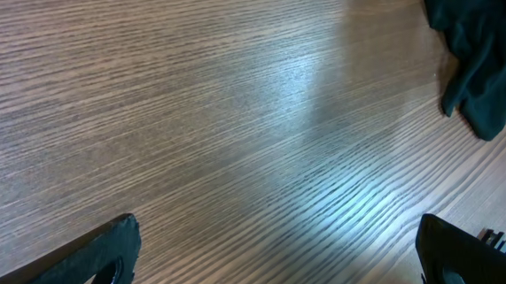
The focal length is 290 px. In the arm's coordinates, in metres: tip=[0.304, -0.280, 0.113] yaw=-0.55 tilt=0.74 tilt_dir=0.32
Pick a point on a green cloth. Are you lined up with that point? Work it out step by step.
Green cloth: pixel (489, 10)
Going straight down, the gripper lands at: (188, 185)
Offset right in the image ≈ 0.378 m
Offset up in the image ≈ 0.217 m
Image right, in the arm's axes = (cos(yaw), sin(yaw)) = (cos(-0.55), sin(-0.55)) = (0.853, -0.523)
Image up, in the arm's axes = (-sin(yaw), cos(yaw)) = (0.523, 0.853)
Move = offset right × image right + offset up × image up = 0.378 × (0.853, -0.523) + 0.217 × (0.523, 0.853) = (0.436, -0.013) m
New position = tip + move = (0.304, -0.280) + (0.436, -0.013) = (0.740, -0.293) m
Length of the move = √(0.436² + (-0.013)²) = 0.436 m
Lined up (within 0.02 m)? 0.436 ≥ 0.02, so no
